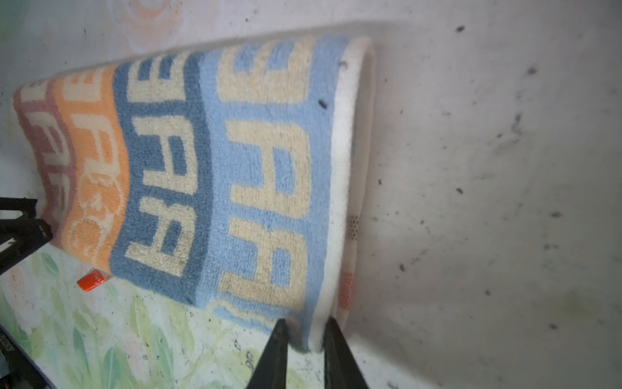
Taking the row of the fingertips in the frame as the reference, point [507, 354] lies below it.
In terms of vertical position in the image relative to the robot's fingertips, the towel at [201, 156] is further up.
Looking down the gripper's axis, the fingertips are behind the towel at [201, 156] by 3.6 cm.
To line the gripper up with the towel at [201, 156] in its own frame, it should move 4.6 cm to the left and 6.1 cm up.
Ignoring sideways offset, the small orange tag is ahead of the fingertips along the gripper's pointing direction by 7.3 cm.
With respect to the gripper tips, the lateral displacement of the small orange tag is 16.8 cm to the left.
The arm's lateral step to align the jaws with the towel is 4.6 cm to the left.
